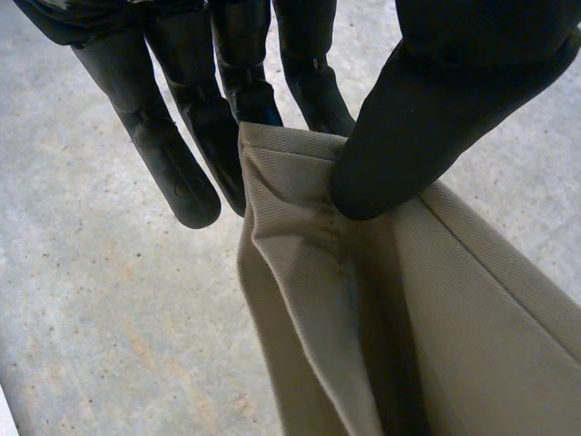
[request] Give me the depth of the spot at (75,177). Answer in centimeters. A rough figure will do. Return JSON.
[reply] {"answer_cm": 75}
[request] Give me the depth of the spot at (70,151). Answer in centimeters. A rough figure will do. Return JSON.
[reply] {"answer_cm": 78}
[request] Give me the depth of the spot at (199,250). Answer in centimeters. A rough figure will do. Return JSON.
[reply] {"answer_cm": 69}
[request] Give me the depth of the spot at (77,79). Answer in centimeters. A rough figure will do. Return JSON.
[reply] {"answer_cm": 85}
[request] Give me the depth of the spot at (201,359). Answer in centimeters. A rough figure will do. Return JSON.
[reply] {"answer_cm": 62}
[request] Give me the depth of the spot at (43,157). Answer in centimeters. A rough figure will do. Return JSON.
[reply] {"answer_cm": 77}
